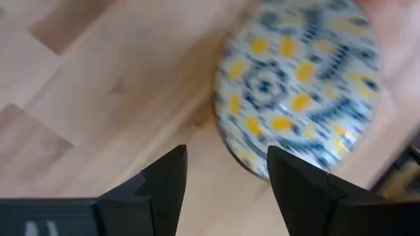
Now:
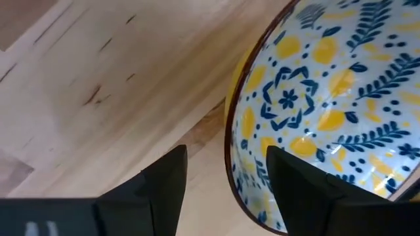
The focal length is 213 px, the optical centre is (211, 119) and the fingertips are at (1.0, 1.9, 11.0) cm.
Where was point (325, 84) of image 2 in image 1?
[293, 73]
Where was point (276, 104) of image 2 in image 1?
[256, 90]
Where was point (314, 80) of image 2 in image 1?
[284, 71]
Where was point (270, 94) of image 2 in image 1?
[250, 81]
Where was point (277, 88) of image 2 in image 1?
[255, 76]
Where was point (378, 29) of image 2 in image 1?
[321, 29]
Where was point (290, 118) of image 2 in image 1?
[268, 102]
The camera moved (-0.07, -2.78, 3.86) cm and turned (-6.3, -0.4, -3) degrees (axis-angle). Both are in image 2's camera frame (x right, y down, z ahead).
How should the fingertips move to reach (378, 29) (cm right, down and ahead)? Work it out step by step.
In image 1: (321, 29)
Lens distortion: small
With the camera's turn undone = (321, 29) rotated by (6.3, 0.4, 3) degrees = (334, 6)
Parallax in x = 334 - 378 = -44 px
Pixels from centre = 334 - 211 = 123 px
Depth = (focal length * move right - pixels from centre * move ahead) / parallax = (213 * (-0.07) - 123 * 3.86) / (-44) = (-14.91 - 474.78) / (-44) = -489.69 / (-44) = 11.1 cm
Right of the camera ≈ 8.9 cm
Down from the camera ≈ -4.8 cm
From the fingertips = (right, down, depth) - fingertips = (8.9, -4.8, 11.1) - (1.0, 1.9, 11.0) = (7.9, -6.7, 0.1) cm
Between the fingers? no
